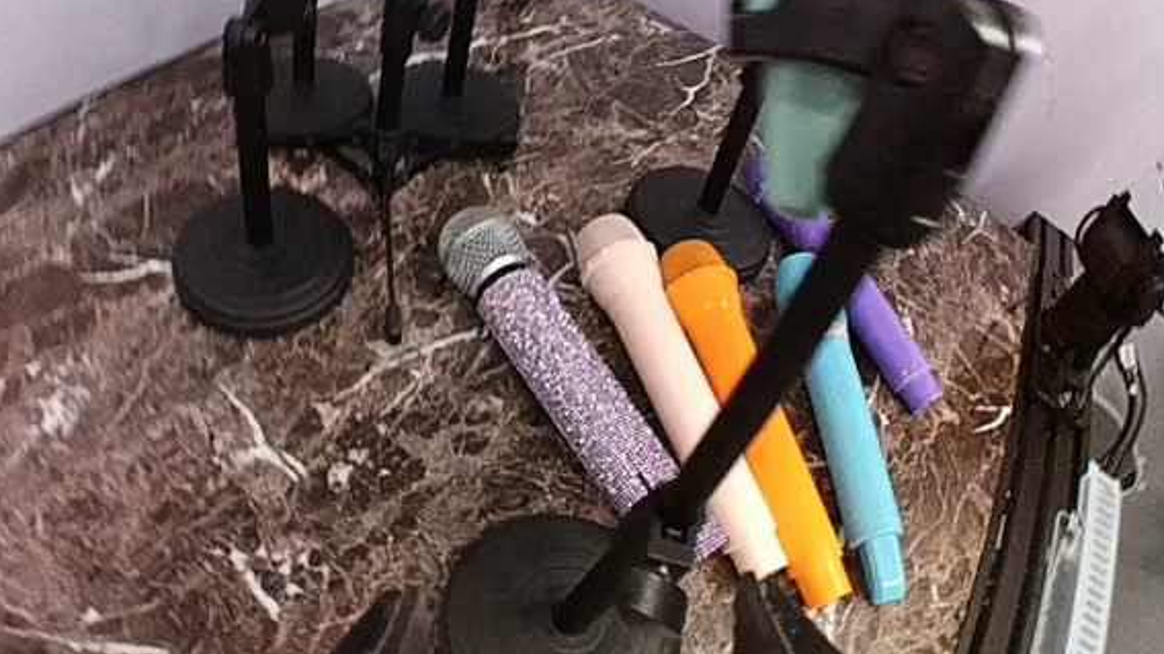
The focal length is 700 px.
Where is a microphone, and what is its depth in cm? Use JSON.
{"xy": [484, 253], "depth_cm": 38.8}
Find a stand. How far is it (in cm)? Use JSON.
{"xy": [675, 203], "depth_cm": 49.9}
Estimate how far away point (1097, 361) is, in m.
0.483
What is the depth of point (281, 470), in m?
0.316
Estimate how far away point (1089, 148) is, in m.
0.616
